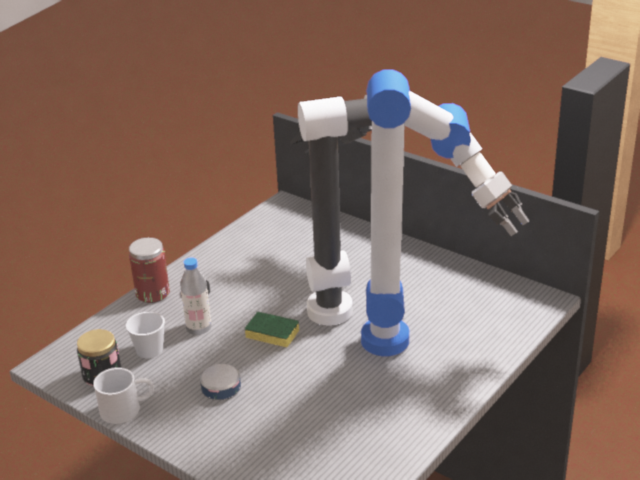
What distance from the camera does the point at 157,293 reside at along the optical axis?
247.4 centimetres

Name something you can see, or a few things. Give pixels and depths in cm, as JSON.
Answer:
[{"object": "bottle", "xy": [195, 299], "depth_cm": 232.5}, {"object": "jar", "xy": [97, 354], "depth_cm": 219.0}]

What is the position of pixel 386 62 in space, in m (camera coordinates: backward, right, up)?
(-5.624, 0.360, 0.962)

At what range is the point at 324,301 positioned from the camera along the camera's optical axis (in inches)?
93.55

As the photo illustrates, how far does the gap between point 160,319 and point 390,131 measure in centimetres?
70.1

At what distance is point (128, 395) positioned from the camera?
2.12m

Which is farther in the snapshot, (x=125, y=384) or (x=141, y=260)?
(x=141, y=260)

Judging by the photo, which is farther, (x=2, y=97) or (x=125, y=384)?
(x=2, y=97)

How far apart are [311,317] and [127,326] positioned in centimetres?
41.9

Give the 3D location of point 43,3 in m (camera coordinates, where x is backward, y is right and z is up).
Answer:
(-6.521, -1.737, 1.486)

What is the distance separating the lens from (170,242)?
4.18 meters

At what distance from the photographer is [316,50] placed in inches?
228.47

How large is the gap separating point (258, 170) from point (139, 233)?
68.1 cm

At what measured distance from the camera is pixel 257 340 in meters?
2.35

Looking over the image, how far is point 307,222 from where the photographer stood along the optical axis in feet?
9.09

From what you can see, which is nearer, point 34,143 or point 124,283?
point 124,283

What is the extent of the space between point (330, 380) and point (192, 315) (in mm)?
359

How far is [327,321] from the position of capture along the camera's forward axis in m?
2.38
